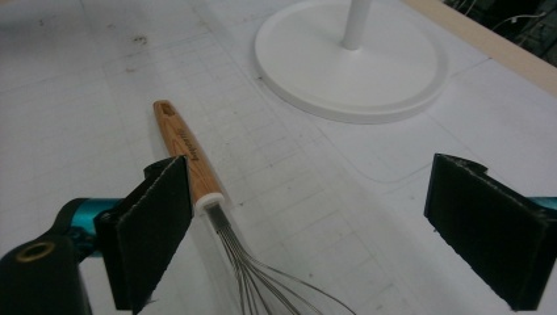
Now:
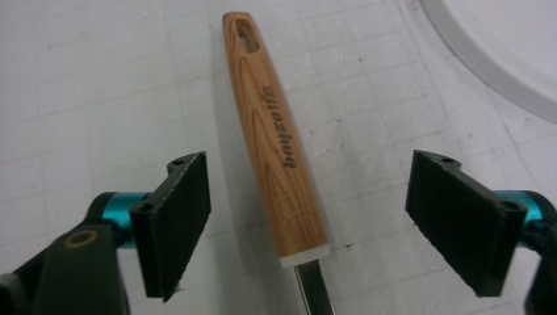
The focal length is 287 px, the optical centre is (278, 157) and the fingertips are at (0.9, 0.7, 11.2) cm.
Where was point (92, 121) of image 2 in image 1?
[73, 173]
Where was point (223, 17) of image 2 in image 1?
[153, 104]
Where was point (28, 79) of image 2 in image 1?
[27, 159]
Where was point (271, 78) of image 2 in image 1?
[183, 126]
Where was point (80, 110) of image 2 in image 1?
[65, 169]
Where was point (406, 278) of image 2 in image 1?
[278, 212]
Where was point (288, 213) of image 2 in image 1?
[196, 180]
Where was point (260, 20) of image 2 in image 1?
[176, 103]
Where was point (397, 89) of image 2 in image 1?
[257, 122]
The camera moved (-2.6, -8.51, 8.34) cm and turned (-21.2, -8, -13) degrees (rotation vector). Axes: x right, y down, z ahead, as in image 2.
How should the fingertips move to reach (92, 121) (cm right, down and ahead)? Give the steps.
Same point in image 1: (73, 173)
Lens distortion: small
Without the rotation = (73, 173) rotated by (21.2, 8, 13) degrees = (129, 25)
Shift in y = 25 - 121 = -96 px
Pixels from centre = 25 - 157 = -132 px
Depth = (focal length · move down - pixels from centre · move ahead) / shift = (287 · (-8.51) - (-132) · 8.34) / (-96) = (-2442.37 - (-1100.88)) / (-96) = -1341.49 / (-96) = 14.0 cm
Right of the camera = (x - centre x) · depth / focal length = (92 - 278) · 14.0 / 287 = -9.1 cm
Down from the camera = (y - centre y) · depth / focal length = (121 - 157) · 14.0 / 287 = -1.8 cm
Offset = (right, down, depth) - fingertips = (-9.1, -1.8, 14.0) - (0.9, 0.7, 11.2) = (-10.0, -2.5, 2.8) cm
If I closed now, would that point be between the fingertips? no
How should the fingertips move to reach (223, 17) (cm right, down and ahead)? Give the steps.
Same point in image 1: (153, 104)
Lens distortion: small
Without the rotation = (153, 104) rotated by (21.2, 8, 13) degrees = (211, -40)
Shift in y = -40 - 17 = -57 px
Pixels from centre = -40 - 157 = -197 px
Depth = (focal length · move down - pixels from centre · move ahead) / shift = (287 · (-8.51) - (-197) · 8.34) / (-57) = (-2442.37 - (-1642.98)) / (-57) = -799.39 / (-57) = 14.0 cm
Right of the camera = (x - centre x) · depth / focal length = (223 - 278) · 14.0 / 287 = -2.7 cm
Down from the camera = (y - centre y) · depth / focal length = (17 - 157) · 14.0 / 287 = -6.8 cm
Offset = (right, down, depth) - fingertips = (-2.7, -6.8, 14.0) - (0.9, 0.7, 11.2) = (-3.6, -7.5, 2.8) cm
If I closed now, would that point be between the fingertips? no
